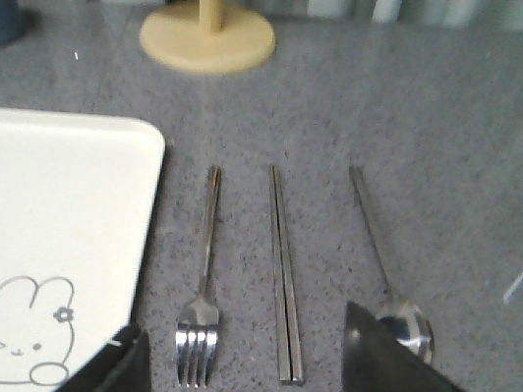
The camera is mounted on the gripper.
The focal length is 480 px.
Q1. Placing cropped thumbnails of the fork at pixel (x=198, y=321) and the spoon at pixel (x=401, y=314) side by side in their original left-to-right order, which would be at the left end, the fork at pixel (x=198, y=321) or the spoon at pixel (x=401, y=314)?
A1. the fork

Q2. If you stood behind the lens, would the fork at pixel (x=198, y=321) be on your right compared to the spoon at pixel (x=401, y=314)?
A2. no

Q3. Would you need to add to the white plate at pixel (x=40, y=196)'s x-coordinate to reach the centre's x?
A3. yes

